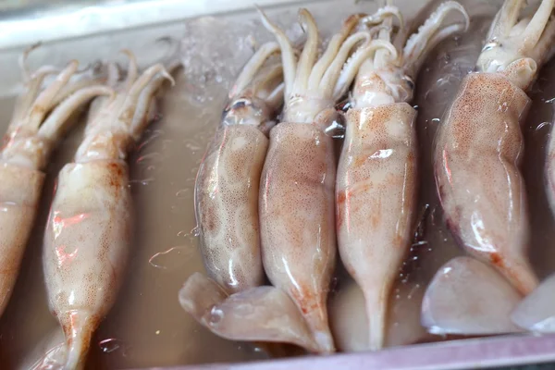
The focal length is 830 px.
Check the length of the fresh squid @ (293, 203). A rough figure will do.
Around 240 mm long.
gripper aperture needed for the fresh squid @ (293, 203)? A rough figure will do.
Around 53 mm, I'd say.
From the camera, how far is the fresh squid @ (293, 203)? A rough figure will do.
The depth is 600 mm.
